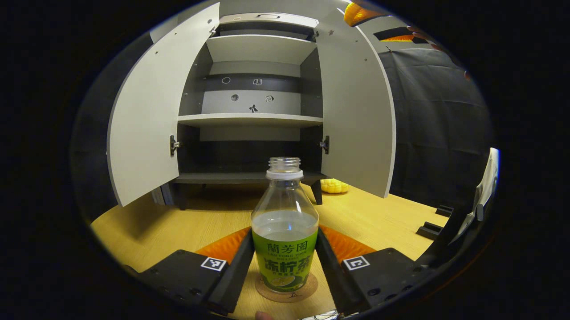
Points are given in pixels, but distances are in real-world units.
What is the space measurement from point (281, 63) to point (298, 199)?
0.839 m

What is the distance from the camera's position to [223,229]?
316 mm

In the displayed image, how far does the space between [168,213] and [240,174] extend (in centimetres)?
31.0

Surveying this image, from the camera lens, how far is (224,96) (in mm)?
585

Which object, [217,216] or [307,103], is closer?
[217,216]

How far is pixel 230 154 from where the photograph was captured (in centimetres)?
61.2

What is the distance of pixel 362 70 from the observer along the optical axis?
22.9 centimetres

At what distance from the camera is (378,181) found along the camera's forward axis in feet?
0.799

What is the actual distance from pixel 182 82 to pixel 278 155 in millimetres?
539

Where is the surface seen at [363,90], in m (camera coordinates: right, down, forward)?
(0.179, -0.185, 0.249)

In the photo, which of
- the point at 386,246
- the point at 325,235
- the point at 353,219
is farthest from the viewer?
the point at 353,219

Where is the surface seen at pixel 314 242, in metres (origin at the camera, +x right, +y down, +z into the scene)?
(0.027, 0.085, 0.110)

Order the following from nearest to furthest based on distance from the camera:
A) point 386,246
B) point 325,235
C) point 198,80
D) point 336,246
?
point 336,246 → point 325,235 → point 386,246 → point 198,80

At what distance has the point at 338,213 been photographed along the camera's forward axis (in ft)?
1.337

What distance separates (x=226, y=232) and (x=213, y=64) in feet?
2.876

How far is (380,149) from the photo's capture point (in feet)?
0.774

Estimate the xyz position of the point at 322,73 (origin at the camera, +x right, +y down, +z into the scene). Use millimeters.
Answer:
(131, -356, 394)

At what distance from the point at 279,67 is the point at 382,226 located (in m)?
0.922

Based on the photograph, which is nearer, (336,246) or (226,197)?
(336,246)

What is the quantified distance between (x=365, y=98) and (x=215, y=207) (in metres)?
0.567

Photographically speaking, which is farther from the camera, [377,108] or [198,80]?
[198,80]

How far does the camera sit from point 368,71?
8.36 inches

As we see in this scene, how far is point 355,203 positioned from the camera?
46.9cm
